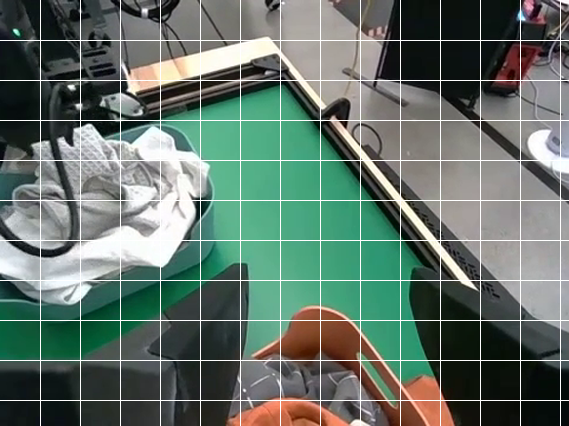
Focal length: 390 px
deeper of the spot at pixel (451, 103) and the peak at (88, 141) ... spot at pixel (451, 103)
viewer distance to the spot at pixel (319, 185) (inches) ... 25.4
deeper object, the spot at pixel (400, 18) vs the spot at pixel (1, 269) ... spot at pixel (400, 18)
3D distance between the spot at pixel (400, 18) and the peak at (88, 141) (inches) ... 76.0
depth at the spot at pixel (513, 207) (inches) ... 67.9
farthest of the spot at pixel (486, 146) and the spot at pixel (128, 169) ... spot at pixel (486, 146)
